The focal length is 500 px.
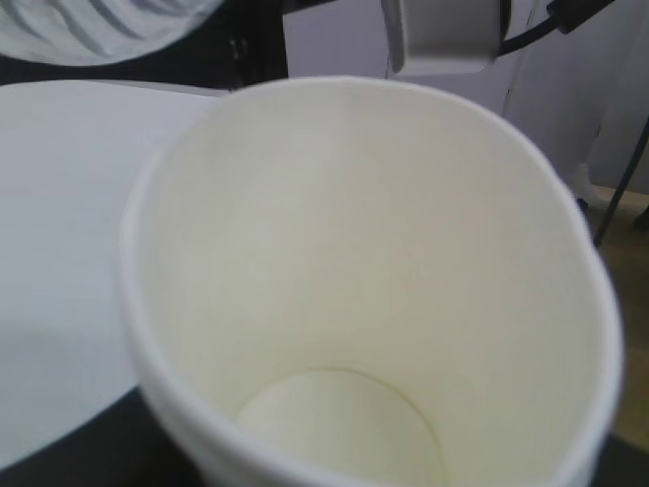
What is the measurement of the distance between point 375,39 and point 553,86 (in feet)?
2.08

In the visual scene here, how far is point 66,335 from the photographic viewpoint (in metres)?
0.28

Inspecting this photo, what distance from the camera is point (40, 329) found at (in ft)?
0.93

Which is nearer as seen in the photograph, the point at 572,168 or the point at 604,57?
the point at 604,57

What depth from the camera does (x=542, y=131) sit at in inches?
70.70

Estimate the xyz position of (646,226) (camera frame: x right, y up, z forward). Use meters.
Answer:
(1.229, 0.001, 1.924)

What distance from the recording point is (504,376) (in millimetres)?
89

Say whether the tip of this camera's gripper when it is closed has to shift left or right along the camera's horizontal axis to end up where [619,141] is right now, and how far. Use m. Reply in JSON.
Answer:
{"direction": "right", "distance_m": 1.085}

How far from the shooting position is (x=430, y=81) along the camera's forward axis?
1621mm

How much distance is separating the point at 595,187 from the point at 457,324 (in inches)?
84.47

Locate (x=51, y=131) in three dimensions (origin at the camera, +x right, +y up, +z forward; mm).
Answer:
(-271, 95, 499)

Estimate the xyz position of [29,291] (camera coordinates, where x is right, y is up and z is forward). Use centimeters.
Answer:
(-18.1, -4.0, 30.9)

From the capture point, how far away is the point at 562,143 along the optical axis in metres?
1.84

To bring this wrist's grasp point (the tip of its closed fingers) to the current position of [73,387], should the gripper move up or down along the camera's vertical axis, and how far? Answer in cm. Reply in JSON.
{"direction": "down", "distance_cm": 4.9}

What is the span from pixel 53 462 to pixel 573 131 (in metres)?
2.01

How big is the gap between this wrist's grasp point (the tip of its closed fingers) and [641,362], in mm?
1527

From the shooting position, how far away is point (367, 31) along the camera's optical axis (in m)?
1.54

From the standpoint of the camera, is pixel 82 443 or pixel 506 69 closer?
pixel 82 443

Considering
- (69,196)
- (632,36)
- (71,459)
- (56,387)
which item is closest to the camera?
(71,459)

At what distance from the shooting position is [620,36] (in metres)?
1.61

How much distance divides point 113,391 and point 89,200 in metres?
0.20

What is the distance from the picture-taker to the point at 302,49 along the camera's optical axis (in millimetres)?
1555

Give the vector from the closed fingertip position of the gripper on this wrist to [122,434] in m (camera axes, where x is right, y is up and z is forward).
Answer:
(-0.032, 0.002, -0.048)

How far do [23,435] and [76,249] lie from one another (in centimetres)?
14.4

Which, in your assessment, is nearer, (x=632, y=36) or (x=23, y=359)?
(x=23, y=359)

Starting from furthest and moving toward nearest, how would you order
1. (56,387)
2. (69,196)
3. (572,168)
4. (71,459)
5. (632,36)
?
(572,168)
(632,36)
(69,196)
(56,387)
(71,459)

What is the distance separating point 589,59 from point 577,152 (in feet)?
1.18
